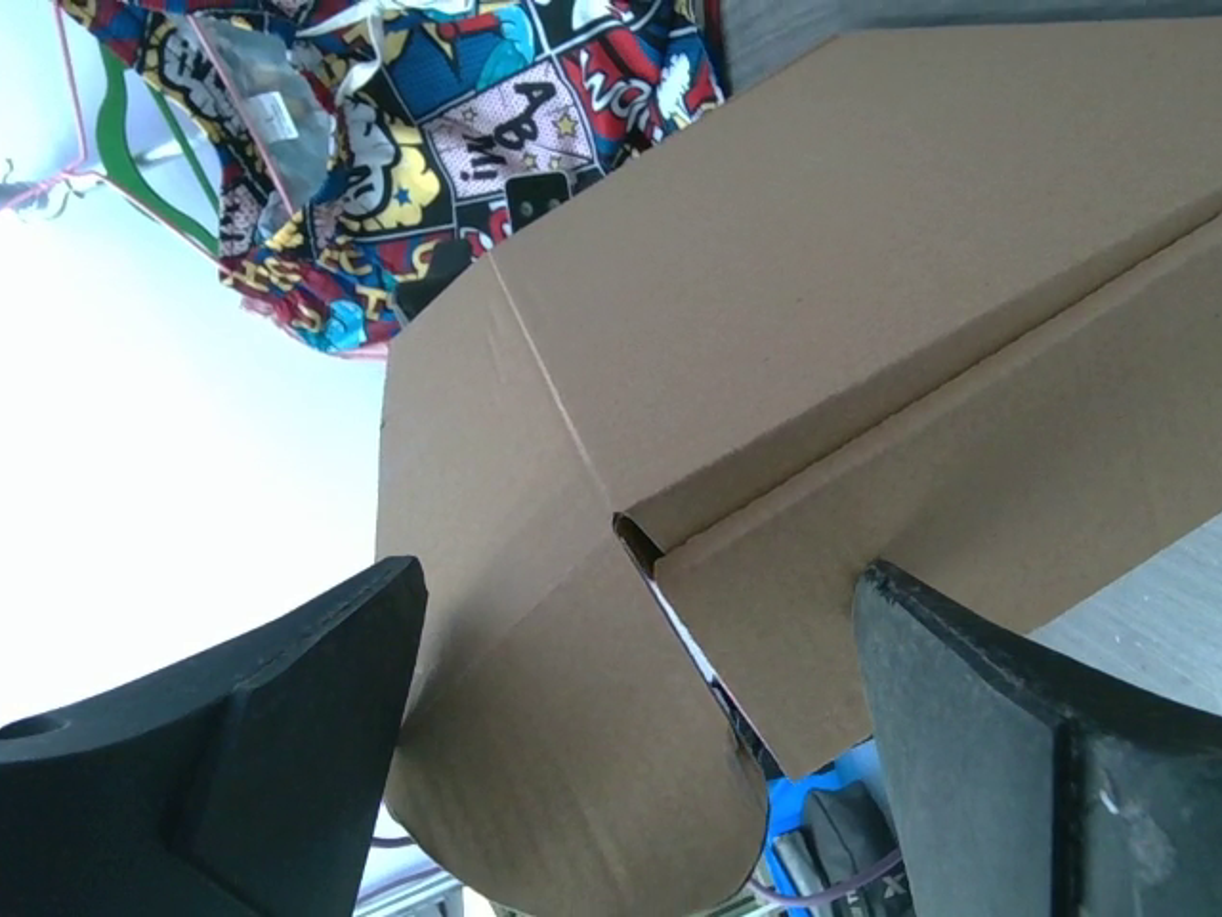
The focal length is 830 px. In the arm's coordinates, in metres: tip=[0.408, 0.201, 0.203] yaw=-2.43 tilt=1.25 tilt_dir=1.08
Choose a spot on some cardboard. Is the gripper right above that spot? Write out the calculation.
Cardboard: at (1032, 268)
Where the gripper would land: (632, 568)
Error right in the image ≈ -0.019 m (measured parallel to the ground, though from here the point appears right of the landing spot)
Error up in the image ≈ 0.028 m
Image right, in the arm's axes = (cos(yaw), sin(yaw)) = (cos(-2.43), sin(-2.43)) = (-0.757, -0.653)
Image up, in the arm's axes = (-sin(yaw), cos(yaw)) = (0.653, -0.757)
Move = error right · image right + error up · image up = -0.019 · (-0.757, -0.653) + 0.028 · (0.653, -0.757) = (0.033, -0.009) m
Target = tip + move = (0.408, 0.201) + (0.033, -0.009) = (0.441, 0.192) m
Distance to move = √(0.033² + (-0.009)²) = 0.034 m
Lined up (within 0.02 m)? 0.034 ≥ 0.02, so no
